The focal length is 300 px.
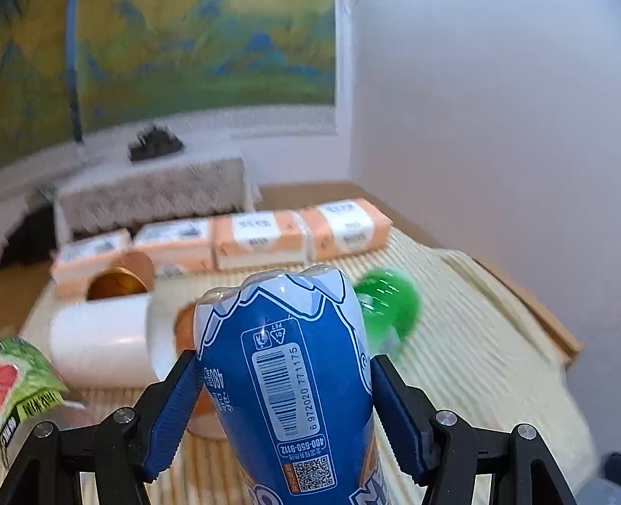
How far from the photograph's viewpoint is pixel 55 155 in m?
1.179

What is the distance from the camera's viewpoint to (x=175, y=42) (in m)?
1.178

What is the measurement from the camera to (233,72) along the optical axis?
1373 millimetres

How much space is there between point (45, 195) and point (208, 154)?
1.078 metres

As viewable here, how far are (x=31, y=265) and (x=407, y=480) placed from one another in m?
1.565

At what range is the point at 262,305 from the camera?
0.086 m

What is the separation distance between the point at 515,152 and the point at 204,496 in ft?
3.308

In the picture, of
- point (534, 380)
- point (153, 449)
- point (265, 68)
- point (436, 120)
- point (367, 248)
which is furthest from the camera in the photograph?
point (265, 68)

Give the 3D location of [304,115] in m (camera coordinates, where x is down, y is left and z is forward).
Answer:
(-0.796, 0.020, 1.615)

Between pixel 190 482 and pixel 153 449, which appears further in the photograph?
pixel 190 482

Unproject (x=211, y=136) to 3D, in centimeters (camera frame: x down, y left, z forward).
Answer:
(-64.7, 52.8, 149.9)

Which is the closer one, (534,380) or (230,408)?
(230,408)

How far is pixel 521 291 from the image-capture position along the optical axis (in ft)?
1.254

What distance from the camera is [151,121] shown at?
135.1 cm

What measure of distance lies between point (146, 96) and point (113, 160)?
42.2cm

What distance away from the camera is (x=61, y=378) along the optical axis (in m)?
0.154

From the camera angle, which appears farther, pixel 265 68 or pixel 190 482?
pixel 265 68

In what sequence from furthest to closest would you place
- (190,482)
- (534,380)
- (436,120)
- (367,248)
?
(436,120), (367,248), (534,380), (190,482)

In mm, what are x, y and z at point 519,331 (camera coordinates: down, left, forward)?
(91, -262, 297)

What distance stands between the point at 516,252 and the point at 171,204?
3.736 feet

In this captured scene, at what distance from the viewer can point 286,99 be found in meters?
1.540

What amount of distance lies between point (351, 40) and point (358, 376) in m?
1.898

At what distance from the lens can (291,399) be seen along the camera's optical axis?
0.260ft
